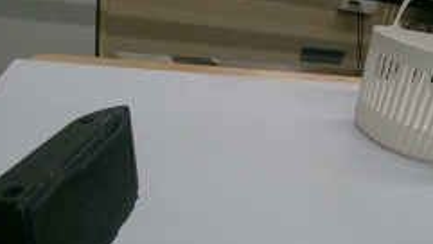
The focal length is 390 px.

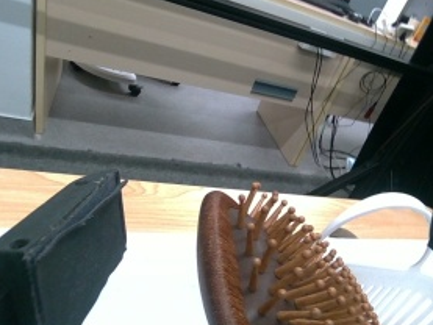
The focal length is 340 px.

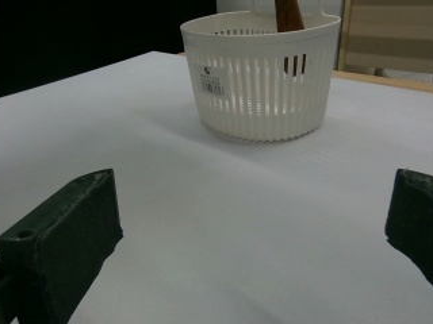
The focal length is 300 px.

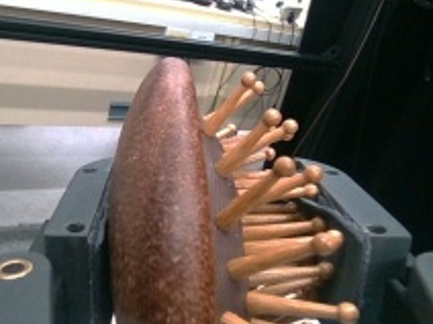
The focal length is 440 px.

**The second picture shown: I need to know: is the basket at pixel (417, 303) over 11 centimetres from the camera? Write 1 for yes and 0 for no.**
1

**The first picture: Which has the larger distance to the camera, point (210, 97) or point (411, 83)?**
That's point (210, 97).

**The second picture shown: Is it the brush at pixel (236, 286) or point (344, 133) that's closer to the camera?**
Closer: the brush at pixel (236, 286)

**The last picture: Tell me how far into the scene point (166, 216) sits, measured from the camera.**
Around 7.1 centimetres.

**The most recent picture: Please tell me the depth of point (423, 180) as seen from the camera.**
The camera is 136.8 centimetres from point (423, 180).

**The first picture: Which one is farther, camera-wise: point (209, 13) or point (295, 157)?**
I'd go with point (209, 13).

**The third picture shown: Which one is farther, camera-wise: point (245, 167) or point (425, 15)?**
Point (425, 15) sits farther back.

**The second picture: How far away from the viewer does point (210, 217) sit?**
Close to 13.2 centimetres.

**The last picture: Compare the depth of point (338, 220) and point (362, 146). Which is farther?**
Point (362, 146), I'd say.

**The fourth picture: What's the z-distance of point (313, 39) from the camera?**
It's roughly 129.5 centimetres from the lens.

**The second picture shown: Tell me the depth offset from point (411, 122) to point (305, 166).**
Point (305, 166) is farther by 52.2 centimetres.

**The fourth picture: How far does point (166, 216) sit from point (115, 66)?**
About 133.2 centimetres, straight-line.

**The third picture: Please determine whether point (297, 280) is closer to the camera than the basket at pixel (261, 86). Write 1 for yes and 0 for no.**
1

